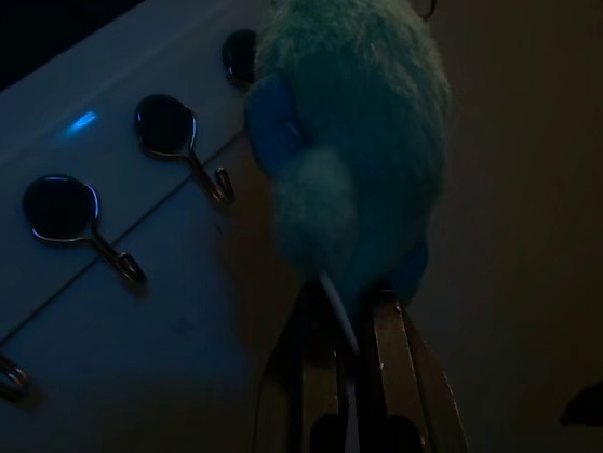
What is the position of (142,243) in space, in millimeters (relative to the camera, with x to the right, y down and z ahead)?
(-61, 7, 170)

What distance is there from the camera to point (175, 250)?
0.573 feet

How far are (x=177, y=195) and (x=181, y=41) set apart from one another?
0.061m

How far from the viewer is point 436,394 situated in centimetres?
7.1

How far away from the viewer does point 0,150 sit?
0.492 feet

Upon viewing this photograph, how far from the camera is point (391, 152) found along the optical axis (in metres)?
0.095

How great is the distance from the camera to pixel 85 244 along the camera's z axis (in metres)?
0.160

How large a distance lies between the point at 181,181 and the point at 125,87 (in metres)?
0.040

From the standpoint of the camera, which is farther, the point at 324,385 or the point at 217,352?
the point at 217,352

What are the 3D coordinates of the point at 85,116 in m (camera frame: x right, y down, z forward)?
(-0.078, -0.040, 0.161)

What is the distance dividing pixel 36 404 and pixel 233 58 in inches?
5.84

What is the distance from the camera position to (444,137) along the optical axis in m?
0.103

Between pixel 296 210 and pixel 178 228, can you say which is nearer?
pixel 296 210

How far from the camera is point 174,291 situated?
17.4 cm

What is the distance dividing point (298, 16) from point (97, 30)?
0.328 ft

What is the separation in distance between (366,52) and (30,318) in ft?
0.459

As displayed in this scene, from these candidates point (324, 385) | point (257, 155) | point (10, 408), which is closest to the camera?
point (324, 385)

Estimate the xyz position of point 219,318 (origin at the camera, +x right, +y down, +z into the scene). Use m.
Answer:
(-0.034, 0.038, 0.182)

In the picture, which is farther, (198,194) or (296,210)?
(198,194)

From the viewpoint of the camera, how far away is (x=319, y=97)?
0.097 m

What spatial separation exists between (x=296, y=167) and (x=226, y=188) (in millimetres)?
93

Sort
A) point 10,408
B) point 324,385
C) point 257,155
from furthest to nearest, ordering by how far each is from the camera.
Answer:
point 10,408
point 257,155
point 324,385

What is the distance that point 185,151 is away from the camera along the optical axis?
0.176 meters
